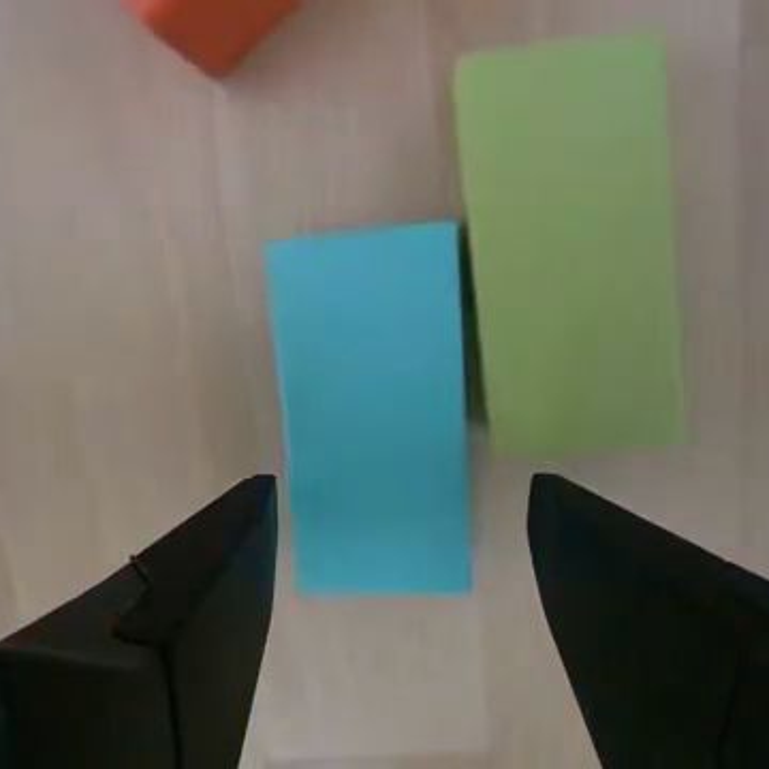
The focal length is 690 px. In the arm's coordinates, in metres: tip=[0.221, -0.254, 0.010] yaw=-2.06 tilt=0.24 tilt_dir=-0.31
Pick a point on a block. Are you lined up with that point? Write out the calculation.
Block: pixel (565, 142)
Going straight down, the gripper lands at: (394, 509)
Gap right in the picture ≈ 0.025 m
Gap up in the picture ≈ 0.056 m
Picture right, in the arm's axes = (cos(yaw), sin(yaw)) = (cos(-2.06), sin(-2.06)) = (-0.470, -0.883)
Picture up, in the arm's axes = (-sin(yaw), cos(yaw)) = (0.883, -0.470)
Move = gap right * picture right + gap up * picture up = 0.025 * (-0.470, -0.883) + 0.056 * (0.883, -0.470) = (0.038, -0.048) m
New position = tip + move = (0.221, -0.254) + (0.038, -0.048) = (0.259, -0.302) m
Length of the move = sqrt(0.038^2 + (-0.048)^2) = 0.061 m
Lined up (within 0.02 m)? 0.061 >= 0.02, so no
